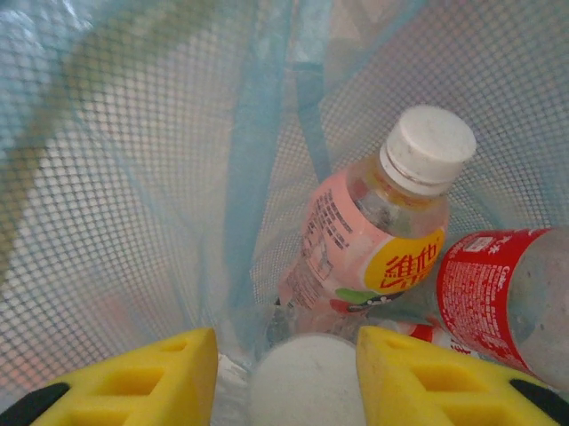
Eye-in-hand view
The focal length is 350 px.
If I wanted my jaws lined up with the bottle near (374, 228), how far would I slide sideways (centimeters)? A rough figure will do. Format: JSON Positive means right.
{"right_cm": 4}

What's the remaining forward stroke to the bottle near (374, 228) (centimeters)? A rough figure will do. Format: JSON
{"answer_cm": 6}

